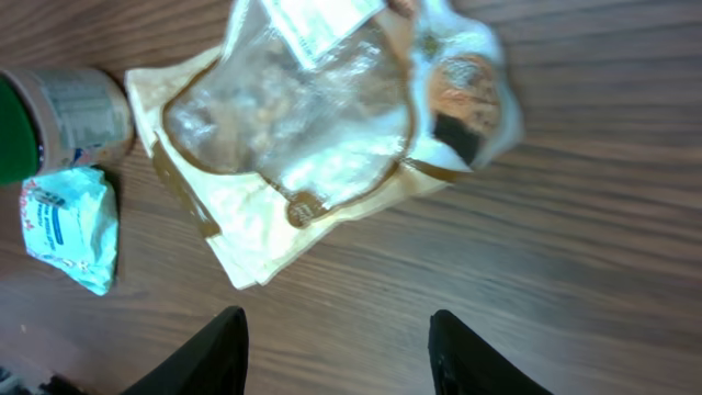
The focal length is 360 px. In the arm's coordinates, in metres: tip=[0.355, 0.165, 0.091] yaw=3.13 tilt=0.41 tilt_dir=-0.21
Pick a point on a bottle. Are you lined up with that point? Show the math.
Bottle: pixel (64, 108)
Going straight down, the gripper lands at: (425, 204)
Offset right in the picture ≈ -0.208 m
Offset up in the picture ≈ 0.042 m
Picture right, in the arm's axes = (cos(yaw), sin(yaw)) = (cos(3.13), sin(3.13)) = (-1.000, 0.012)
Picture up, in the arm's axes = (-sin(yaw), cos(yaw)) = (-0.012, -1.000)
Move = offset right × picture right + offset up × picture up = -0.208 × (-1.000, 0.012) + 0.042 × (-0.012, -1.000) = (0.207, -0.044) m
Goal = tip + move = (0.355, 0.165) + (0.207, -0.044) = (0.562, 0.121) m
Distance to move = √(0.207² + (-0.044)²) = 0.212 m
Lined up (within 0.02 m)? 0.212 ≥ 0.02, so no
